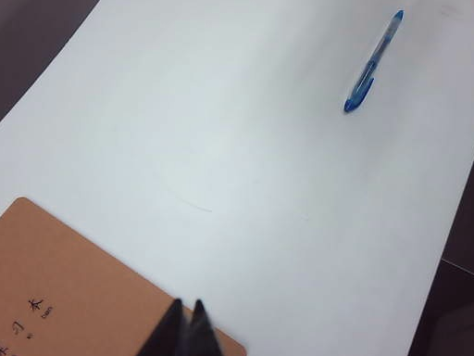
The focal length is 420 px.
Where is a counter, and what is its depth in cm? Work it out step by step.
Position in the image: (229, 157)
Edge pixels: (35, 84), (450, 224)
Apparent size = √((450 − 35)² + (224 − 84)²) = 438 px
Actual size ≈ 44.0 cm
Distance from the camera = focal length × actual size ÷ apparent size = 420 × 44.0 ÷ 438 = 42.2 cm
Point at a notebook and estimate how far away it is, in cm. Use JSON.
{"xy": [63, 290], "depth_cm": 36.4}
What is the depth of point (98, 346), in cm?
34.6
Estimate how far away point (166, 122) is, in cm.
43.5
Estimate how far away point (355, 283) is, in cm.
36.6
